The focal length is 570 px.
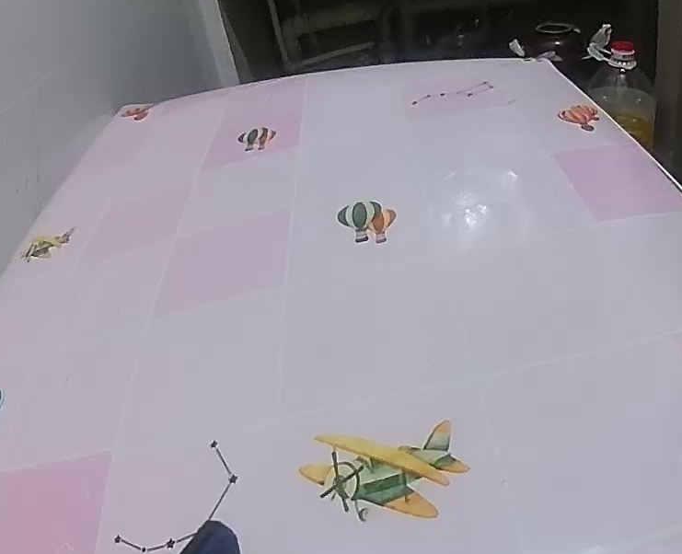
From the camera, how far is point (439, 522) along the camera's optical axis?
198 mm

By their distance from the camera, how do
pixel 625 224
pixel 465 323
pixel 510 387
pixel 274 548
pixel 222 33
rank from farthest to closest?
pixel 222 33, pixel 625 224, pixel 465 323, pixel 510 387, pixel 274 548

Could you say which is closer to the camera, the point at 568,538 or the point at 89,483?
the point at 568,538

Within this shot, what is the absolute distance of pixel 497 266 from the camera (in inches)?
12.22

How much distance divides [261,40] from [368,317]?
1.427 meters

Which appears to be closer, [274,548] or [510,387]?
[274,548]

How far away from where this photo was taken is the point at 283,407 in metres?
0.265

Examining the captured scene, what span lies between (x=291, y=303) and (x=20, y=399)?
0.645ft

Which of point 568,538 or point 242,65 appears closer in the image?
point 568,538

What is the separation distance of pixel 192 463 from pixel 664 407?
21.7cm

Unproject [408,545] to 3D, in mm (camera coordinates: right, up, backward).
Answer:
(22, -100, -194)

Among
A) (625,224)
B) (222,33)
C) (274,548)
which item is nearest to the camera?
(274,548)

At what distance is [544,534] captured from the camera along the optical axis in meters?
0.182

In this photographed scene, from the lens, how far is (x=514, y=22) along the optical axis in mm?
1426

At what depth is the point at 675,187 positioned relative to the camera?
338mm

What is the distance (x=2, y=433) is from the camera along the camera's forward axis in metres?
0.307

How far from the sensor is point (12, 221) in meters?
0.532

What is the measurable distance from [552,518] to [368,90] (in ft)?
1.594

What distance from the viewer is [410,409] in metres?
0.246

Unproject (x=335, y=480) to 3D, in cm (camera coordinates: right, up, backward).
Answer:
(-0.4, -8.4, -22.5)

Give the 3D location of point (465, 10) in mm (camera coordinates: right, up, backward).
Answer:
(302, 751, -1428)

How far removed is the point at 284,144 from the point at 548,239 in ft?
0.907

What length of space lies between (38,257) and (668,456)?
1.698 ft
